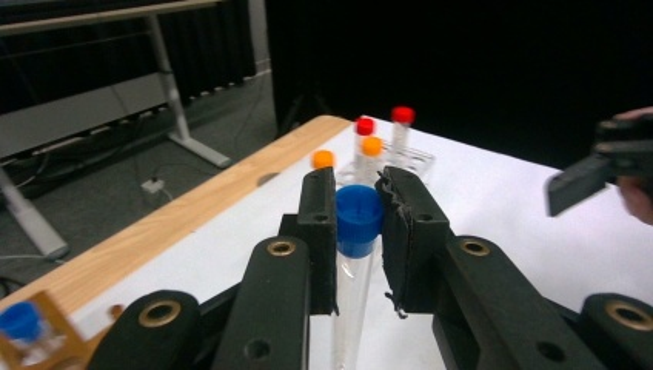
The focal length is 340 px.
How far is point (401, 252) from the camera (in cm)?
7.7
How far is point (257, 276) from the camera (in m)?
0.060
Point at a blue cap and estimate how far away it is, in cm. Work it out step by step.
Position in the image: (359, 207)
Edges: (359, 185), (359, 256)
Size in pixels = 256 − 185 = 71 px
Real size ≈ 2.0 cm
Distance from the camera = focal length × real size ÷ size in pixels = 340 × 2.0 ÷ 71 = 9.6 cm
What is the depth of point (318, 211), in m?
0.077
